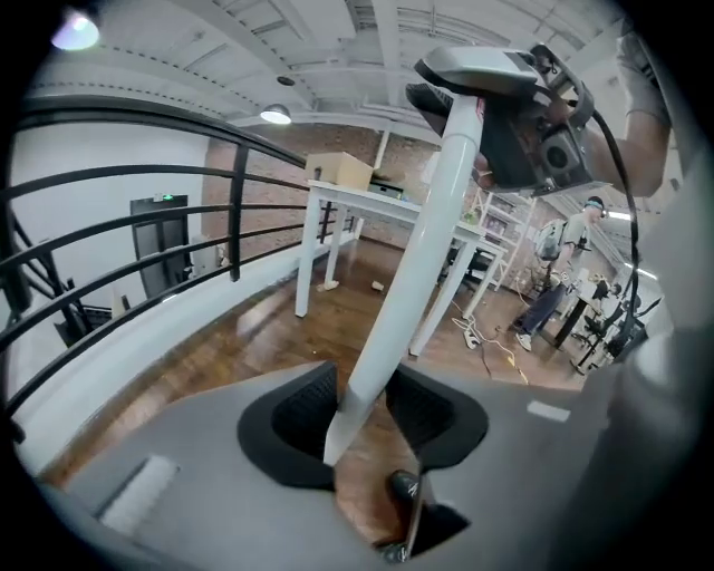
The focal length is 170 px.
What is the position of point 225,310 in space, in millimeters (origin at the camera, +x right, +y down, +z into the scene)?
(-790, 182, 848)

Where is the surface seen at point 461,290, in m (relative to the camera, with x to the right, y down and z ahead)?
(1.539, 0.154, 2.286)

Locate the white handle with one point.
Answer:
[425, 255]

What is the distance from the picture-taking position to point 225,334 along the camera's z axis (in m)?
0.72

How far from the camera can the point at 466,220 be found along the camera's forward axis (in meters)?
1.79

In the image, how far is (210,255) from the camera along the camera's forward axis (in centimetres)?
420.4

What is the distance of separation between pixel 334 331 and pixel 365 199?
73.9 centimetres

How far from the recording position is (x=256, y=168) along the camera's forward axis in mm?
3531

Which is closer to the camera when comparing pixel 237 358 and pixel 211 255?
pixel 237 358

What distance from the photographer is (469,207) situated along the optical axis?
3.06 meters

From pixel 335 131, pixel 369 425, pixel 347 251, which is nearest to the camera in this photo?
pixel 369 425

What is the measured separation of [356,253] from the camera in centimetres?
256.9

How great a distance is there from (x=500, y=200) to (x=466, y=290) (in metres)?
2.35

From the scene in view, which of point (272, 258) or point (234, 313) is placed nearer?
point (234, 313)

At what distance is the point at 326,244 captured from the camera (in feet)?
7.49

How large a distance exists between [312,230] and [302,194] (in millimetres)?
3500

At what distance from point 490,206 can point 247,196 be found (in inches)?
223.23

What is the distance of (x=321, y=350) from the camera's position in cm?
82.3
